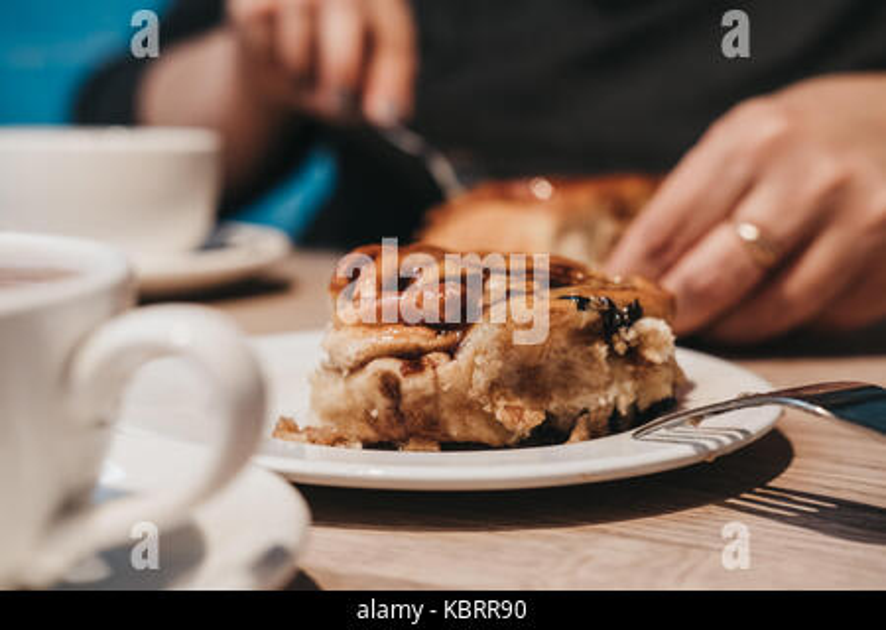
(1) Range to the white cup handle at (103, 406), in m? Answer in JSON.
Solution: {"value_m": 0.355}
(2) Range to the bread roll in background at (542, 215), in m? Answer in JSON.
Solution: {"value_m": 0.703}
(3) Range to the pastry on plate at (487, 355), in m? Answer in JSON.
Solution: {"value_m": 0.430}
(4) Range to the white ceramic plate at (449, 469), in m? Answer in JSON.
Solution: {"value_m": 0.396}
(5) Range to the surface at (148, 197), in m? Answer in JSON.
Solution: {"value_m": 0.683}
